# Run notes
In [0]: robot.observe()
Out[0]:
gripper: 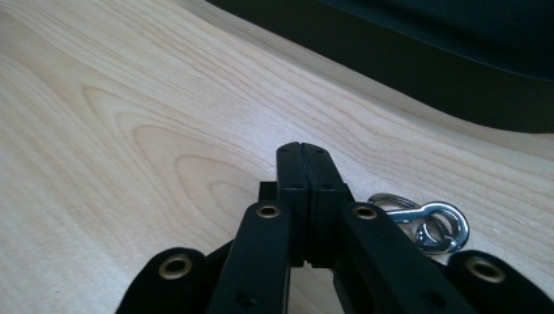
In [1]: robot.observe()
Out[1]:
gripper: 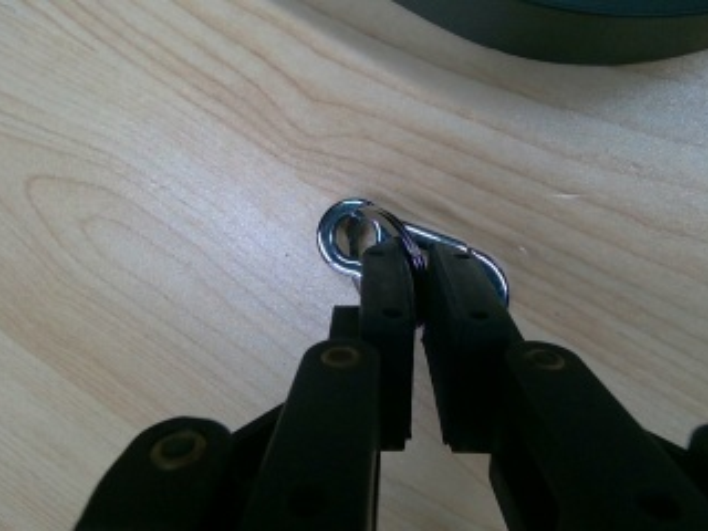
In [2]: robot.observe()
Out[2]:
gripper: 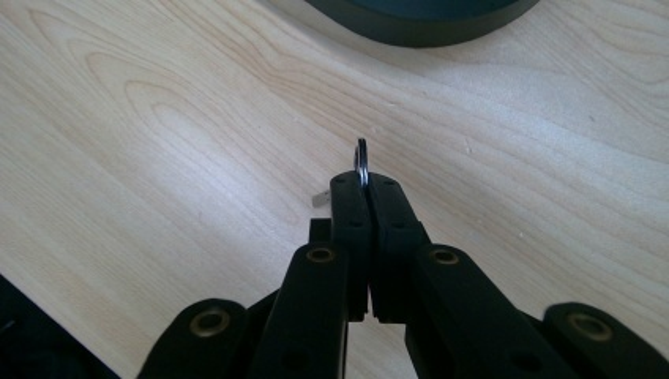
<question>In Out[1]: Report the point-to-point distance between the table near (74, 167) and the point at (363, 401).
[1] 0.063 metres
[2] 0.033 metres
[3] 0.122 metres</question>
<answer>[3]</answer>
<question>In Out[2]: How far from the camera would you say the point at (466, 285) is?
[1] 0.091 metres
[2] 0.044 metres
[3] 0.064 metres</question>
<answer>[3]</answer>
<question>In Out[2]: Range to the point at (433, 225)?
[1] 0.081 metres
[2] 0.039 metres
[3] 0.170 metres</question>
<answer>[3]</answer>
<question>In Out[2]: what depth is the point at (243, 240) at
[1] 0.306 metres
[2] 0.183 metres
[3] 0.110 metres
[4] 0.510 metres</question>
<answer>[2]</answer>
